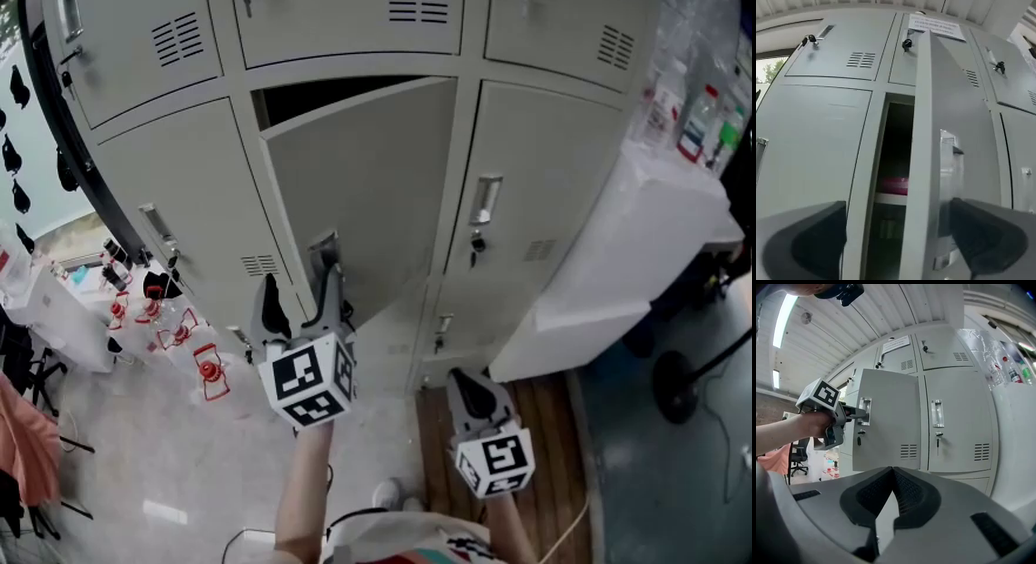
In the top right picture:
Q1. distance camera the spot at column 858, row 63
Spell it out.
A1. thirty-two centimetres

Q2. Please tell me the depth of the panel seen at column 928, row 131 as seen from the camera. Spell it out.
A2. nine centimetres

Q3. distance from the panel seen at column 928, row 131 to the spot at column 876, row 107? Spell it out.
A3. twenty centimetres

